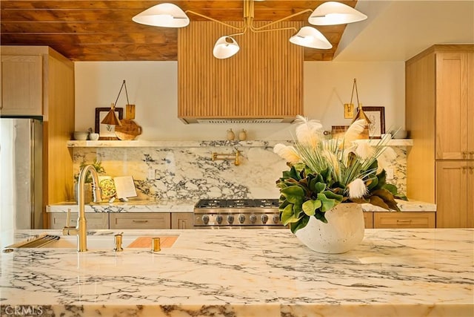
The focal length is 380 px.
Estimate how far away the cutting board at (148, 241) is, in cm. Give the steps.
Opposite edges: (130, 243), (175, 242)
Real span: about 22.7 cm
Span in pixels = sqrt((175 - 130)^2 + (243 - 242)^2) = 45 px
Distance = focal length * real span / span in pixels = 380 * 22.7 / 45 = 191.7 cm
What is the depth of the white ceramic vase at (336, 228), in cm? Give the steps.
Opposite edges: (296, 236), (361, 207)
Real span: about 28.3 cm
Span in pixels = sqrt((361 - 296)^2 + (236 - 207)^2) = 71 px
Distance = focal length * real span / span in pixels = 380 * 28.3 / 71 = 151.5 cm
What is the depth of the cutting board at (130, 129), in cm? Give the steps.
Opposite edges: (114, 129), (142, 129)
Real span: about 29.6 cm
Span in pixels = 142 - 114 = 28 px
Distance = focal length * real span / span in pixels = 380 * 29.6 / 28 = 401.7 cm
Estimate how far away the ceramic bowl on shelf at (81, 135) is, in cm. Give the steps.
Opposite edges: (73, 135), (88, 135)
Real span: about 16.0 cm
Span in pixels = 88 - 73 = 15 px
Distance = focal length * real span / span in pixels = 380 * 16.0 / 15 = 405.3 cm
